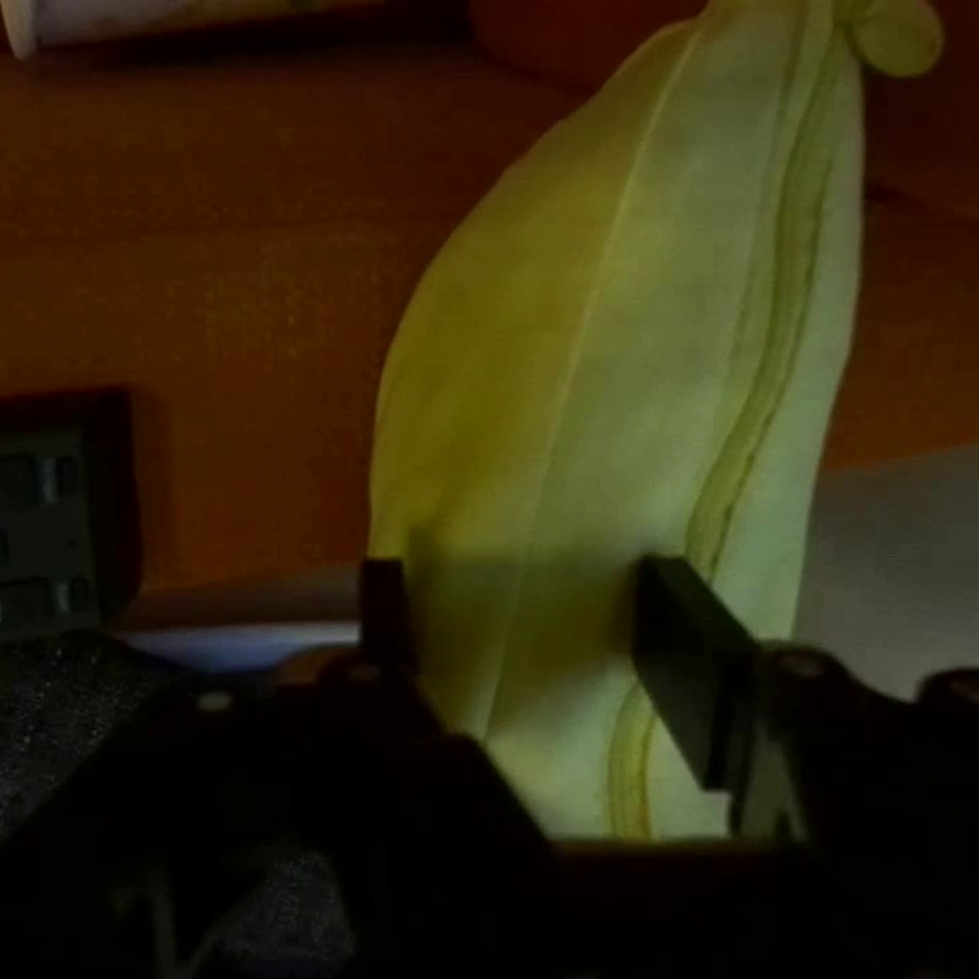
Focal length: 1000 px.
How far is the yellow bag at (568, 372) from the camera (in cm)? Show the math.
True size ≈ 7.2 cm
Edges: (397, 329), (824, 438)
Size in pixels = √((824 − 397)² + (438 − 329)²) = 441 px
Distance = focal length × true size ÷ size in pixels = 1000 × 7.2 ÷ 441 = 16.3 cm
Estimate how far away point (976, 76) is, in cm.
18.0
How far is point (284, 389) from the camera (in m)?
0.19
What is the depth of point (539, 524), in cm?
15.2
